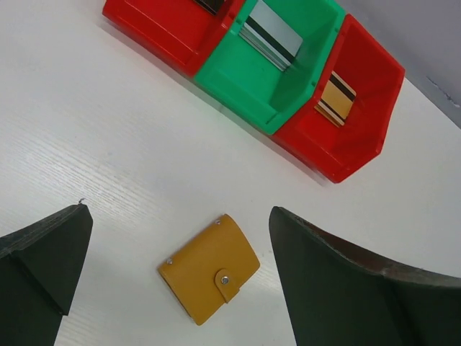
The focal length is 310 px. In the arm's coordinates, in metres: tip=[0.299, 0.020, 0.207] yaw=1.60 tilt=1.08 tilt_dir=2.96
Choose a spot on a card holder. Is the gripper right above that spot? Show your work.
Card holder: pixel (206, 272)
Going straight down, the gripper lands at: (118, 218)
Offset right in the image ≈ 0.097 m
Offset up in the image ≈ -0.058 m
Image right, in the arm's axes = (cos(yaw), sin(yaw)) = (cos(1.60), sin(1.60)) = (-0.029, 1.000)
Image up, in the arm's axes = (-sin(yaw), cos(yaw)) = (-1.000, -0.029)
Move = offset right × image right + offset up × image up = 0.097 × (-0.029, 1.000) + (-0.058) × (-1.000, -0.029) = (0.055, 0.099) m
Goal = tip + move = (0.299, 0.020) + (0.055, 0.099) = (0.354, 0.119) m
Length of the move = √(0.055² + 0.099²) = 0.113 m
Lined up (within 0.02 m)? 0.113 ≥ 0.02, so no
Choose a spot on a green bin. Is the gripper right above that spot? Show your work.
Green bin: pixel (280, 97)
Going straight down, the gripper lands at: (118, 218)
Offset right in the image ≈ 0.196 m
Offset up in the image ≈ 0.156 m
Image right, in the arm's axes = (cos(yaw), sin(yaw)) = (cos(1.60), sin(1.60)) = (-0.029, 1.000)
Image up, in the arm's axes = (-sin(yaw), cos(yaw)) = (-1.000, -0.029)
Move = offset right × image right + offset up × image up = 0.196 × (-0.029, 1.000) + 0.156 × (-1.000, -0.029) = (-0.162, 0.191) m
Goal = tip + move = (0.299, 0.020) + (-0.162, 0.191) = (0.137, 0.211) m
Length of the move = √((-0.162)² + 0.191²) = 0.250 m
Lined up (within 0.02 m)? 0.250 ≥ 0.02, so no
